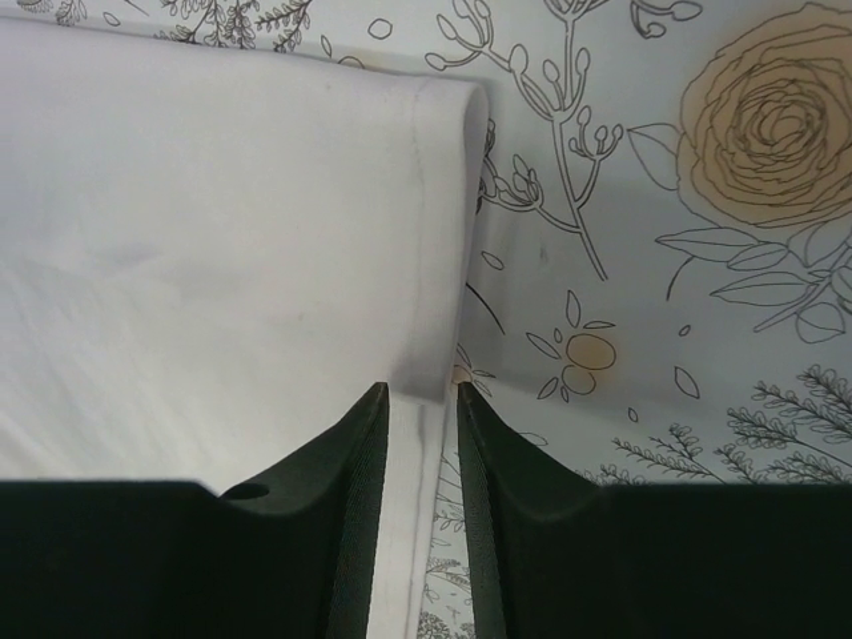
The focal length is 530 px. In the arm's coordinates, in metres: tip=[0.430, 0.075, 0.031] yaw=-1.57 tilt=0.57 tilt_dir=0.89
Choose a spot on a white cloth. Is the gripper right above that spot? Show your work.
White cloth: at (234, 226)
Spot straight below the gripper: (445, 363)
Error right in the picture ≈ -0.079 m
Error up in the picture ≈ 0.032 m
Picture right, in the arm's axes = (cos(yaw), sin(yaw)) = (cos(-1.57), sin(-1.57)) = (0.001, -1.000)
Picture up, in the arm's axes = (-sin(yaw), cos(yaw)) = (1.000, 0.001)
Move = error right × picture right + error up × picture up = -0.079 × (0.001, -1.000) + 0.032 × (1.000, 0.001) = (0.032, 0.079) m
New position = tip + move = (0.430, 0.075) + (0.032, 0.079) = (0.462, 0.154) m
Length of the move = √(0.032² + 0.079²) = 0.085 m
Lined up (within 0.02 m)? 0.085 ≥ 0.02, so no
